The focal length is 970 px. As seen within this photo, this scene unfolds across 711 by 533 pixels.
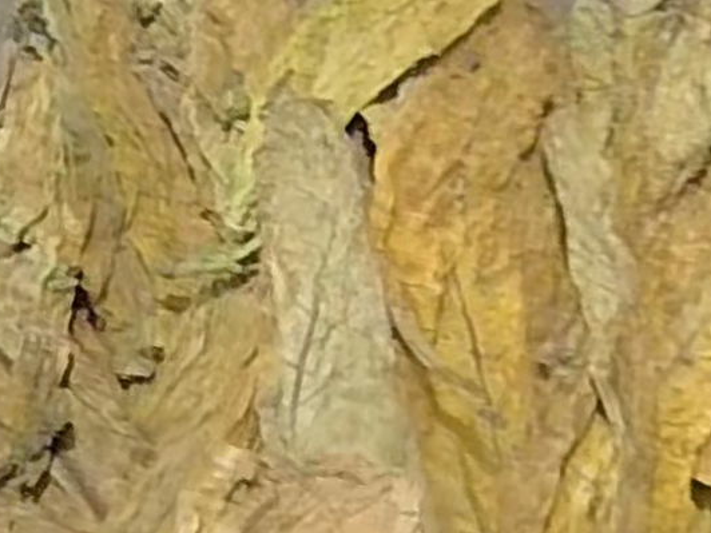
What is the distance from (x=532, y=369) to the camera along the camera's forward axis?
0.60 metres

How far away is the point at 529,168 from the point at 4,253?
1.163ft

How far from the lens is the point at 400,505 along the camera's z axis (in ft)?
1.08

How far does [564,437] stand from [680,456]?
0.225 ft

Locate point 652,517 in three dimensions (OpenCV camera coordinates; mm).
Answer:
(169, 143, 547)

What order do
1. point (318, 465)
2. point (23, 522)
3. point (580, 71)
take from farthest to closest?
point (580, 71), point (23, 522), point (318, 465)

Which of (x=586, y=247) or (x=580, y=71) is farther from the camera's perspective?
(x=580, y=71)

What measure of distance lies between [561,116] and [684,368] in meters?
0.20

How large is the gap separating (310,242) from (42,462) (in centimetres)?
20.8

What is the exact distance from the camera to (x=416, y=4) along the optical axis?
0.77m

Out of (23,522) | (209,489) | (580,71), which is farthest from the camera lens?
(580,71)

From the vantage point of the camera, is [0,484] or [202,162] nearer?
[0,484]

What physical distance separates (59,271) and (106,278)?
0.03m

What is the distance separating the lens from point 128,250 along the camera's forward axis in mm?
659

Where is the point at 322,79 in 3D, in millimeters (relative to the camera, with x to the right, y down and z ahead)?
(-24, -139, 727)

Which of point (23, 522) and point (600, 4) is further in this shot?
point (600, 4)

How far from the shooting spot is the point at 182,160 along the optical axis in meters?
0.70

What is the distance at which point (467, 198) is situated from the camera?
644mm

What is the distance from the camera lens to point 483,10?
757mm

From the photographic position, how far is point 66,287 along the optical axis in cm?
62.6

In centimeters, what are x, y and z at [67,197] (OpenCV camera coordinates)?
(-19.0, -4.6, 65.4)

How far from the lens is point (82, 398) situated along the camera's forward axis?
608mm

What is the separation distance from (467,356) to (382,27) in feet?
0.96
